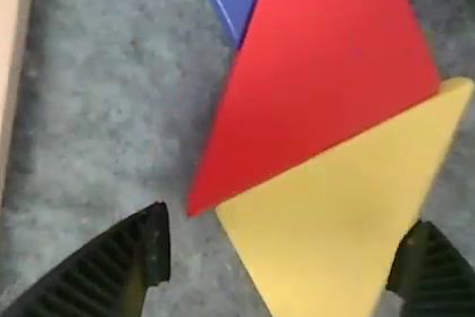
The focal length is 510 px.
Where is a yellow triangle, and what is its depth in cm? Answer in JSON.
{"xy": [316, 234], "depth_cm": 13.4}
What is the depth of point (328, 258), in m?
0.136
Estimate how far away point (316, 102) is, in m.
0.126
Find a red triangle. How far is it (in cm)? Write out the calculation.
Pixel: (333, 59)
Edges: (248, 31), (430, 95)
Apparent size = √((430 - 248)² + (95 - 31)²) = 193 px
Actual size ≈ 4.7 cm
Depth = focal length · actual size / apparent size = 510 · 4.7 / 193 = 12.4 cm
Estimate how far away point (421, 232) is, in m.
0.113
